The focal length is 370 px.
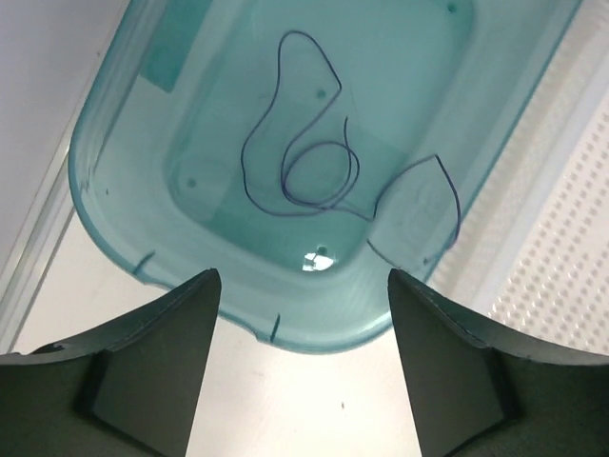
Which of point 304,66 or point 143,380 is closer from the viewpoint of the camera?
point 143,380

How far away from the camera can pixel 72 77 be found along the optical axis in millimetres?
325

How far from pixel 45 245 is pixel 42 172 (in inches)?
2.61

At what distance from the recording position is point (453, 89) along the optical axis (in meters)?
0.32

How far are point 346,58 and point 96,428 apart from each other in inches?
12.84

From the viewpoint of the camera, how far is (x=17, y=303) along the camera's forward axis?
1.100 feet

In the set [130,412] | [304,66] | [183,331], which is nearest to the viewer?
[130,412]

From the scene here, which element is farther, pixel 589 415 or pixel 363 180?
pixel 363 180

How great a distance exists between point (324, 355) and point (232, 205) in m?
0.16

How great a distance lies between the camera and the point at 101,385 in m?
0.07

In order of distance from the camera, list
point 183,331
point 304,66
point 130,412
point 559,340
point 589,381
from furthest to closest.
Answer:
point 559,340, point 304,66, point 183,331, point 130,412, point 589,381

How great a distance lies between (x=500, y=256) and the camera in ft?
1.11

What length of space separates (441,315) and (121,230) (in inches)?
9.05

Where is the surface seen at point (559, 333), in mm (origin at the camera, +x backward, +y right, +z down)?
(-346, 236, 93)

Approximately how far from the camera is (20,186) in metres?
0.33

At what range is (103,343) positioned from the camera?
0.08 m

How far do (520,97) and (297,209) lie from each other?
18.7cm

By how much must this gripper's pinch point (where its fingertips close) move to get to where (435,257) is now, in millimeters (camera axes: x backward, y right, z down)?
(-101, 88, -2)

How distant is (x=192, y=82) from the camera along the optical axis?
308mm

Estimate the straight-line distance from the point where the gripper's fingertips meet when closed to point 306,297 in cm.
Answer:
19.2

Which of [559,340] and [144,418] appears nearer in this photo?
[144,418]

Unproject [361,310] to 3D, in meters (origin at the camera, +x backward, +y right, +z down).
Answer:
(-0.342, 0.050, 0.070)

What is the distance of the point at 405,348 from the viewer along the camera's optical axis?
126mm

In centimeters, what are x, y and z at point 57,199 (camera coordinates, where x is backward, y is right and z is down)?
(-33.4, -22.6, -3.2)

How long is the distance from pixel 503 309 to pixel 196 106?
330 millimetres

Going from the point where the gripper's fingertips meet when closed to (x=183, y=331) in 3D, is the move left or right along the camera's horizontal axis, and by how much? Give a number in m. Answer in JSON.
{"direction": "left", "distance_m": 0.034}

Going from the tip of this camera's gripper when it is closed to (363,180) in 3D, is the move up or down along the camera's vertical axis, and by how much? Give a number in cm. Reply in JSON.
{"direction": "up", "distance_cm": 6.5}
